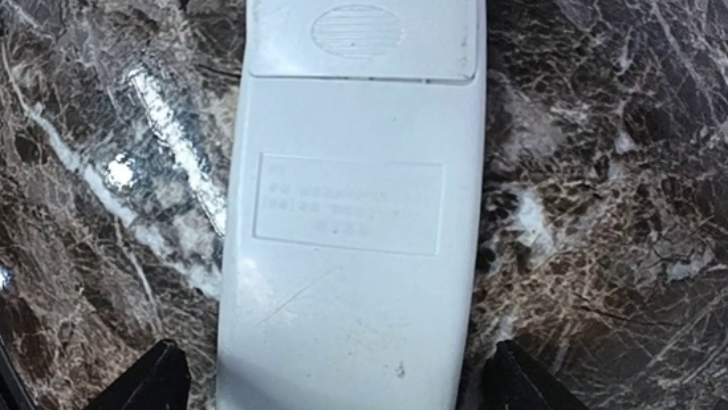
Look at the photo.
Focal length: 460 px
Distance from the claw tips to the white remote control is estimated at 41 millimeters.
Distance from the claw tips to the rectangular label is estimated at 39 millimeters.
